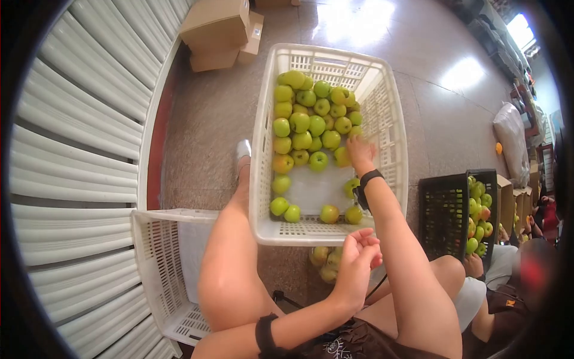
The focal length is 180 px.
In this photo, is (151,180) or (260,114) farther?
(151,180)

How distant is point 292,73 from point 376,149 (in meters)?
0.350

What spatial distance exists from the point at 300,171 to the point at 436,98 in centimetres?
94.5

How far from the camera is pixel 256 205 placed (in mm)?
389

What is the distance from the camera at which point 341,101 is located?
22.38 inches

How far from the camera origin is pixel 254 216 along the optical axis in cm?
37.7

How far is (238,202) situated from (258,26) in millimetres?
859

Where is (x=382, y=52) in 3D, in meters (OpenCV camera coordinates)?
(0.521, -0.674, 0.765)

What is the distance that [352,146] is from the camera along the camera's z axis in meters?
0.544

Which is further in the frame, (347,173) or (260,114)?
(347,173)

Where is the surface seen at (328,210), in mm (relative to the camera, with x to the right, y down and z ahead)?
(132, 124, 597)

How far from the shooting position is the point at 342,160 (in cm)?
61.0

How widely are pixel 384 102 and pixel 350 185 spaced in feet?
1.027

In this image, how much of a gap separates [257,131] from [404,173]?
0.372m

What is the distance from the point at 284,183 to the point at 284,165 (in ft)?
0.218

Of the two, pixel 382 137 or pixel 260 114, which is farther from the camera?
pixel 382 137

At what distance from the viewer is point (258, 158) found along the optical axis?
395mm

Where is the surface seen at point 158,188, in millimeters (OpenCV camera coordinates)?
(-552, 63, 628)

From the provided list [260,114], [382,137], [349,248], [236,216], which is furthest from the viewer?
[382,137]

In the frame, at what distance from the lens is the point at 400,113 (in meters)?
0.410

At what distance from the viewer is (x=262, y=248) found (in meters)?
0.618

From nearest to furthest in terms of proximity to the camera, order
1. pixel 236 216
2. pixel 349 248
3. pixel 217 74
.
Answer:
pixel 349 248
pixel 236 216
pixel 217 74

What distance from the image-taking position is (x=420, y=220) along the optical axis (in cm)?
66.3
